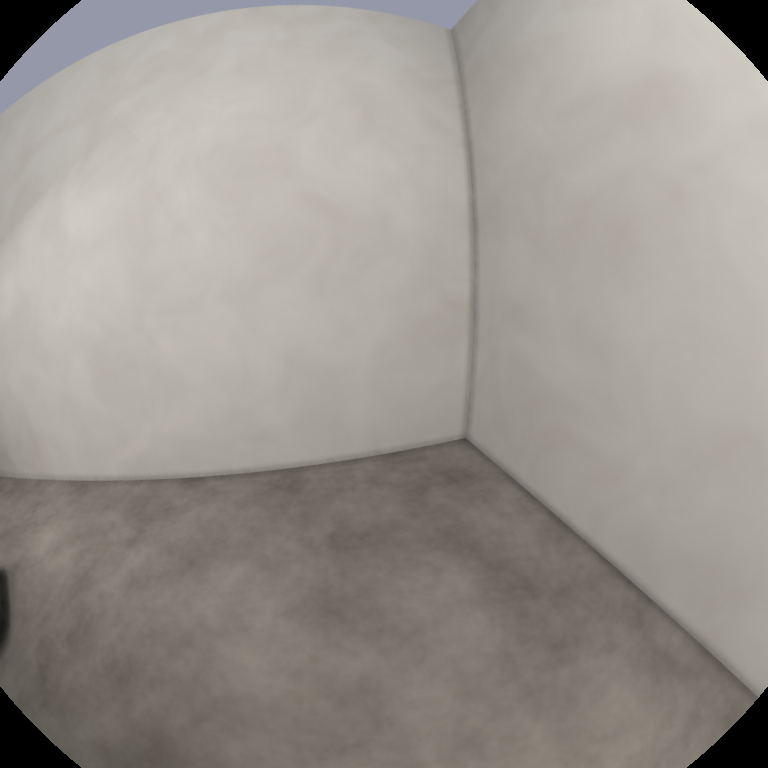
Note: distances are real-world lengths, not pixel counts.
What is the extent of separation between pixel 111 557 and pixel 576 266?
1.797 metres

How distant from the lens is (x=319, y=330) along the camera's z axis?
3.628 ft

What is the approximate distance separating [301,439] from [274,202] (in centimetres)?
96.8

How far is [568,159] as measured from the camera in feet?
1.942

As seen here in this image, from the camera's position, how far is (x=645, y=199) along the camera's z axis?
41.6cm

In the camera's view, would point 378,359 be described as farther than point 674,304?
Yes

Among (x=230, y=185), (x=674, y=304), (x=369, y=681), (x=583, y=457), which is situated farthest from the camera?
(x=230, y=185)

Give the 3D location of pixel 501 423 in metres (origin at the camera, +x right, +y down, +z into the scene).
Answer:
(0.498, 0.167, 1.175)

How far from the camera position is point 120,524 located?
73.1 centimetres

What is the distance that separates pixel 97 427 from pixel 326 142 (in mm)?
1591

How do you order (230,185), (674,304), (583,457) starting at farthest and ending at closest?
(230,185), (583,457), (674,304)

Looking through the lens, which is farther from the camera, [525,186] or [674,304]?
[525,186]

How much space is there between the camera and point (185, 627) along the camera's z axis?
450 mm

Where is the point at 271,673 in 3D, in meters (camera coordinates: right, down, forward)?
(-0.251, 0.645, 0.393)

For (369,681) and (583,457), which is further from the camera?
(583,457)

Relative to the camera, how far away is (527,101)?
0.622 m

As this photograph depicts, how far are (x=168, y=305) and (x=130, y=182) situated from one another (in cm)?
59.1

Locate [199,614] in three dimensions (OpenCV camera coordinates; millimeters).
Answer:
(-492, 615, 503)

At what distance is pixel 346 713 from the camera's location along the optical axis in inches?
12.59

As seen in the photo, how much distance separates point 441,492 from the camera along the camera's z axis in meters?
1.067

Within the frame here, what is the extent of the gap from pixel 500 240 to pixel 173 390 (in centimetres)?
144.4

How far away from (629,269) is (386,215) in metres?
0.888

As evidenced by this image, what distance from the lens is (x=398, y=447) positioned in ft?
4.492
